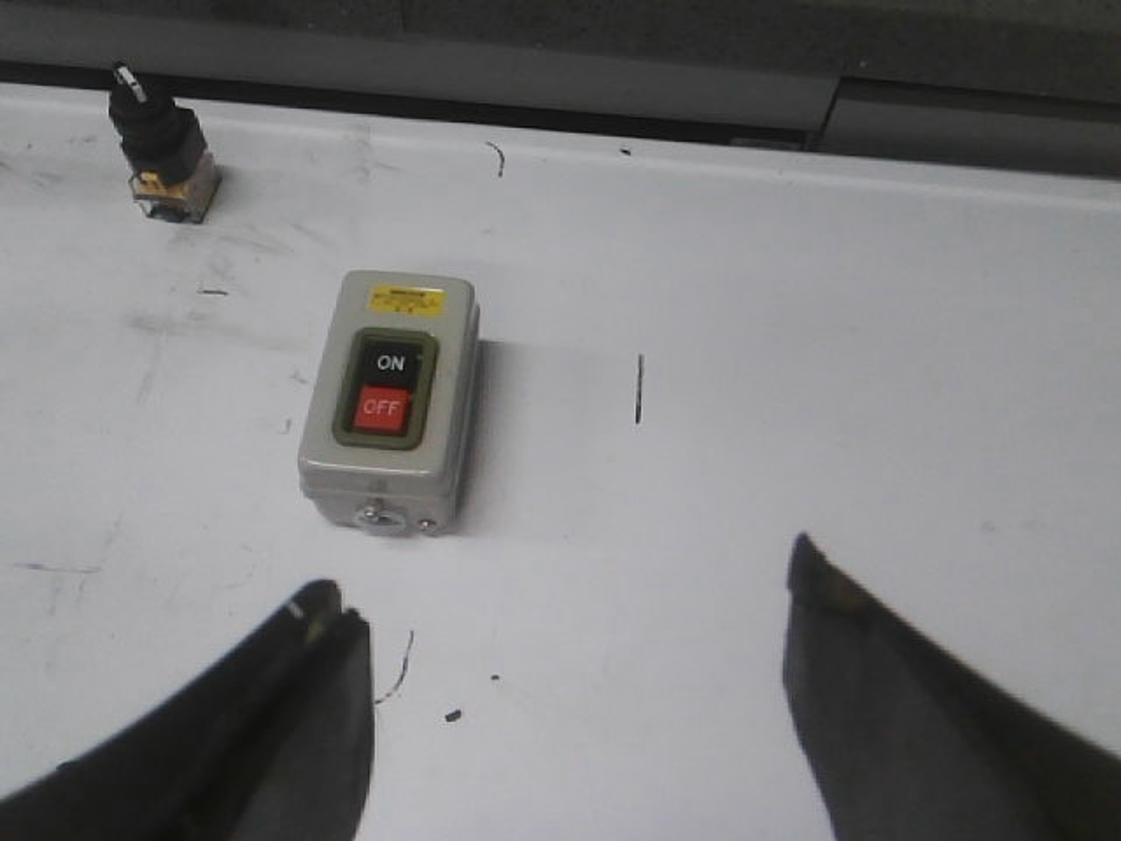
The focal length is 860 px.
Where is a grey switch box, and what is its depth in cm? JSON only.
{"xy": [391, 398], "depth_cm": 32.3}
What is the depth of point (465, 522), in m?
0.35
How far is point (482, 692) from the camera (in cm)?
32.0
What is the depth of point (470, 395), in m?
0.36
